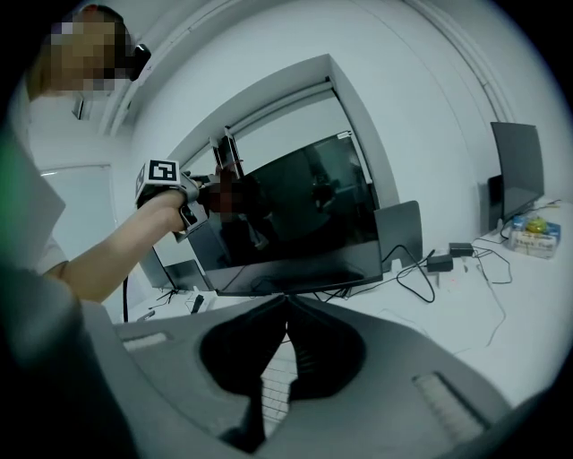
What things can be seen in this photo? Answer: There are several dark screens, a white desk with black cables, a yellow and blue package, and a person's arm with a device and a marker cube at the wrist.
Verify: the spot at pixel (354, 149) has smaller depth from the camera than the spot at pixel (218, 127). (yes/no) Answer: yes
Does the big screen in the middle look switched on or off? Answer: Switched off
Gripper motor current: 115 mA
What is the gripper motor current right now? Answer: The gripper motor current is 115 mA.
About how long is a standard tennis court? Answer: A standard tennis court is about 23.8 metres long.
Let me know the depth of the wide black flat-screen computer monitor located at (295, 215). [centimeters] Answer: 31.1 cm
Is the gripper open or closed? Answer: The gripper looks closed, with its two black tips together.
